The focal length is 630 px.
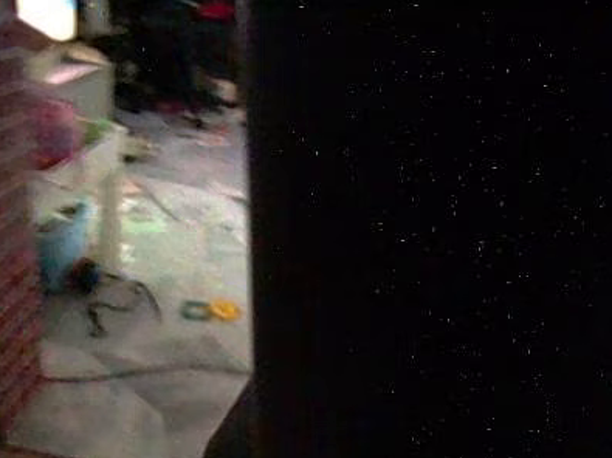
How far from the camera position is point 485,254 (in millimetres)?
52

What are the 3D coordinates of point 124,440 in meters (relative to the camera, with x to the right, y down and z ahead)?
(-0.323, 0.375, 1.087)

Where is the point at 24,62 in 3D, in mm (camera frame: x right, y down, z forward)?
(-409, -240, 928)

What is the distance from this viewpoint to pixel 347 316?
2.14 inches

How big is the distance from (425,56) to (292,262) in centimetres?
2.0

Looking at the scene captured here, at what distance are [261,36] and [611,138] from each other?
0.094 ft

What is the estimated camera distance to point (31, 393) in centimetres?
112.6

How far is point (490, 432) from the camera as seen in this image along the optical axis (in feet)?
0.19

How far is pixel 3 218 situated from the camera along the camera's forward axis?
938mm

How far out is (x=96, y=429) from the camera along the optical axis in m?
1.10

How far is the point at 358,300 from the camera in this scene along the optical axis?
2.12 inches

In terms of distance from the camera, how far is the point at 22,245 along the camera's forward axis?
39.66 inches

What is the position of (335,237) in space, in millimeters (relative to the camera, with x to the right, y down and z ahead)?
(2, 1, 52)

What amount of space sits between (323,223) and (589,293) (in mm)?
24

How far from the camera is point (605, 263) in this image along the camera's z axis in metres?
0.05

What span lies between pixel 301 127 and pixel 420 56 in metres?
0.01
